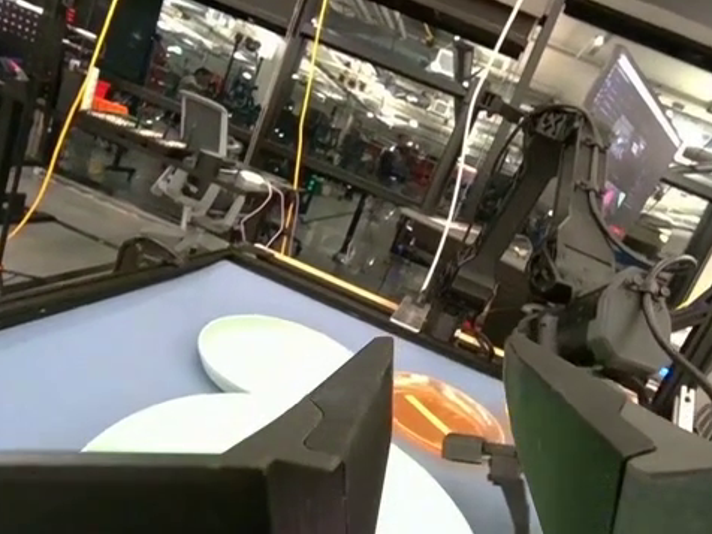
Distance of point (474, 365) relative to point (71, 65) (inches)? roughly 84.6 in
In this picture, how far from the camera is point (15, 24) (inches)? roughly 80.0 in
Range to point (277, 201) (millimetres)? roughly 2424 mm
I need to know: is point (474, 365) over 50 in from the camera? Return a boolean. false
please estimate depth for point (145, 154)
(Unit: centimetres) roughly 205.2 cm
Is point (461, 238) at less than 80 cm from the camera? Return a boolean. false
